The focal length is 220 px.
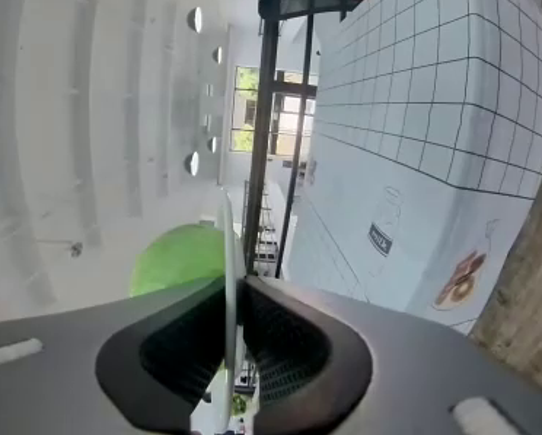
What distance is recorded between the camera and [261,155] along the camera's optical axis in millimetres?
1108

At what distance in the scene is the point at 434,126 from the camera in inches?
12.00

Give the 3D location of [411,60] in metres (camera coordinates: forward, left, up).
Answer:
(0.327, -0.287, 0.283)

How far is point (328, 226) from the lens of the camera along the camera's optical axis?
76.2 cm

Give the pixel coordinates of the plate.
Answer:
(229,224)

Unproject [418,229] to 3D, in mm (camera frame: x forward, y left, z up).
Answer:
(357, -253, -31)

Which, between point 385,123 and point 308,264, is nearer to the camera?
point 385,123

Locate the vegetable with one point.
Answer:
[179, 259]

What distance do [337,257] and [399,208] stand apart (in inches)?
12.07

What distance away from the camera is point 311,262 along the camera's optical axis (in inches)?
35.81

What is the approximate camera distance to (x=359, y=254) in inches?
21.84

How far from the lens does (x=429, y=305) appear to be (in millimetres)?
367

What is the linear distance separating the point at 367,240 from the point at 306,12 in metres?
0.885

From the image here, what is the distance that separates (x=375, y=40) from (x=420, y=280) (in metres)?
0.554

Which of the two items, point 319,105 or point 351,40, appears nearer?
point 351,40

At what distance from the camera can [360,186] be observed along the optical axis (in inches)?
22.22

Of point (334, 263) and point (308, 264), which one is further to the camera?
point (308, 264)

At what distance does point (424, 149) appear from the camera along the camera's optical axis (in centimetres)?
33.5

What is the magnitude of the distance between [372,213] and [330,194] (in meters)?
0.268
